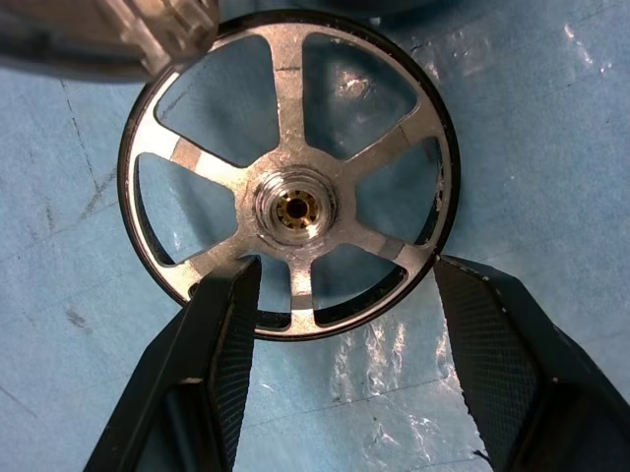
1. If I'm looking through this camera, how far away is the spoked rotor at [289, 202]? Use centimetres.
Looks like 10.4 cm.
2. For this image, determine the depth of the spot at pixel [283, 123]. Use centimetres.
The camera is 10.0 cm from the spot at pixel [283, 123].
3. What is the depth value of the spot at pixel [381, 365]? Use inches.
Close to 5.2 in.
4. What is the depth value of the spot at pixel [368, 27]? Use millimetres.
100 mm, roughly.
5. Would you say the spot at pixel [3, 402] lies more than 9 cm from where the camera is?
Yes.
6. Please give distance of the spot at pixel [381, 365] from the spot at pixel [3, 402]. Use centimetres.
~17.6 cm
